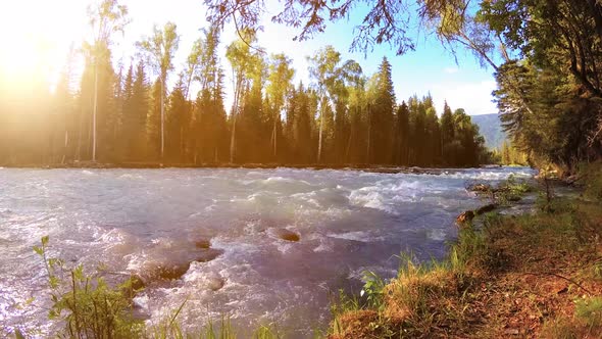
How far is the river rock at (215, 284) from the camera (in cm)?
472.3
